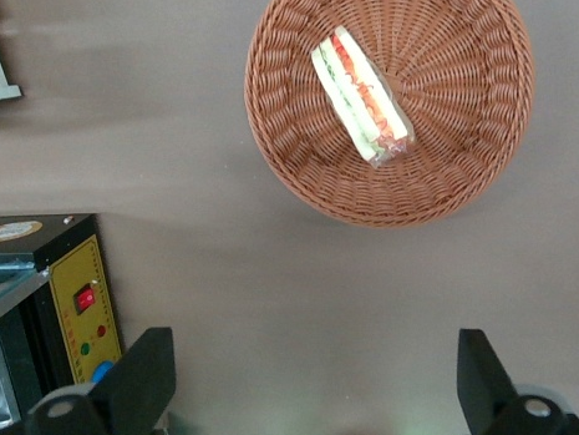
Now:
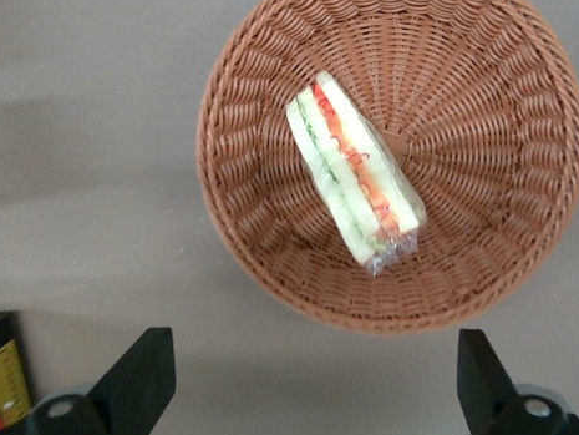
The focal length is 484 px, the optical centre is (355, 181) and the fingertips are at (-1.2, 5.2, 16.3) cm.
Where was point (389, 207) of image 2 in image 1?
[387, 122]
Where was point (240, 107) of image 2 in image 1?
[277, 53]
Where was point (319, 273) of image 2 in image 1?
[333, 183]
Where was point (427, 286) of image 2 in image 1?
[415, 193]
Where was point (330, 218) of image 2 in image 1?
[342, 140]
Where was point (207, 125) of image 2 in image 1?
[253, 64]
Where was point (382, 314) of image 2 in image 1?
[380, 212]
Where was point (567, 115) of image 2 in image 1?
[520, 62]
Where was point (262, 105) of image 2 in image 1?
[292, 52]
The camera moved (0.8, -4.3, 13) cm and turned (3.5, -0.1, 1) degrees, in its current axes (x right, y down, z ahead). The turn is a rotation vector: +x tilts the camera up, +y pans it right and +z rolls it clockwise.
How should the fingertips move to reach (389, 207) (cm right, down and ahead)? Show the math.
Match in image 1: (387, 122)
Lens distortion: small
With the camera's turn undone = (387, 122) rotated by (-3.5, 0.1, -1) degrees = (387, 151)
Parallax in y = 151 - 207 = -56 px
Pixels from centre = 151 - 181 = -30 px
Depth = (focal length * move down - pixels from centre * move ahead) / parallax = (484 * (-4.3) - (-30) * 13) / (-56) = (-2081.2 - (-390)) / (-56) = -1691.2 / (-56) = 30.2 cm
Right of the camera = (x - centre x) * depth / focal length = (389 - 355) * 30.2 / 484 = 2.1 cm
Down from the camera = (y - centre y) * depth / focal length = (207 - 181) * 30.2 / 484 = 1.6 cm
Offset = (right, down, depth) - fingertips = (2.1, 1.6, 30.2) - (-1.2, 5.2, 16.3) = (3.3, -3.6, 13.9) cm
Would closing now pinch that exact spot? no
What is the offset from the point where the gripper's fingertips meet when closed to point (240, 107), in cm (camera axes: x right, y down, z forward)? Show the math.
Match in image 1: (277, 53)
Lens distortion: small
With the camera's turn undone = (277, 53) rotated by (-3.5, 0.1, -1) degrees = (277, 86)
Parallax in x = 277 - 240 = 37 px
Pixels from centre = 277 - 355 = -78 px
Depth = (focal length * move right - pixels from centre * move ahead) / parallax = (484 * 0.8 - (-78) * 13) / 37 = (387.2 - (-1014)) / 37 = 1401.2 / 37 = 37.9 cm
Right of the camera = (x - centre x) * depth / focal length = (240 - 355) * 37.9 / 484 = -9.0 cm
Down from the camera = (y - centre y) * depth / focal length = (107 - 181) * 37.9 / 484 = -5.8 cm
Offset = (right, down, depth) - fingertips = (-9.0, -5.8, 37.9) - (-1.2, 5.2, 16.3) = (-7.8, -11.0, 21.6) cm
Would closing now pinch that exact spot? no
